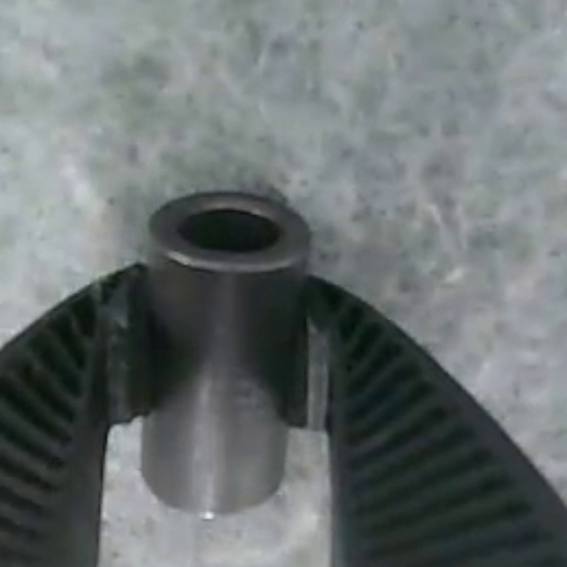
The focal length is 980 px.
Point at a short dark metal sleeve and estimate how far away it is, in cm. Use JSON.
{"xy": [233, 263], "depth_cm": 10.5}
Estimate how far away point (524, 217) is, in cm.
12.1
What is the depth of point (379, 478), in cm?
9.4
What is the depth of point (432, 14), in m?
0.113
